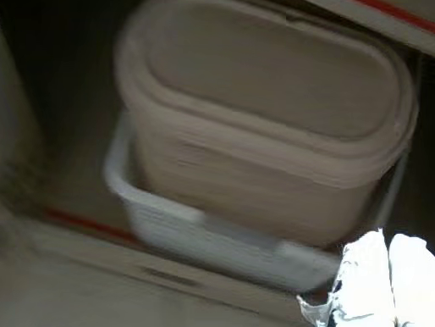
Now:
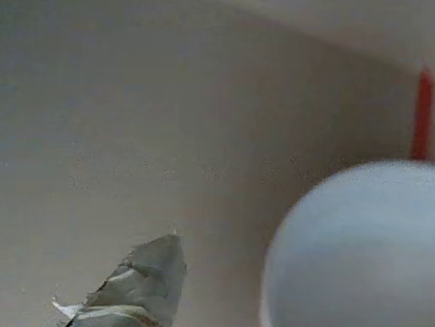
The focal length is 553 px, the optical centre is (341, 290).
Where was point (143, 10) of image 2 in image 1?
out of view
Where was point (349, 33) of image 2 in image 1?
out of view
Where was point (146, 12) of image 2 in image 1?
out of view
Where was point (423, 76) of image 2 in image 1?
out of view
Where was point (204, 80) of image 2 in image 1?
out of view
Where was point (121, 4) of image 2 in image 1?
out of view
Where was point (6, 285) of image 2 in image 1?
out of view
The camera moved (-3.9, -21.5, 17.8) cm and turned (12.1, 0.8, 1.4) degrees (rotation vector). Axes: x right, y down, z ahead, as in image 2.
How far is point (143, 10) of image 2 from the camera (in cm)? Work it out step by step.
Same point in image 1: out of view, so can't triangulate
Depth ≈ 26.7 cm
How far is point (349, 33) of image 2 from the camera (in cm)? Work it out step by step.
Same point in image 1: out of view, so can't triangulate
Depth ≈ 30.5 cm
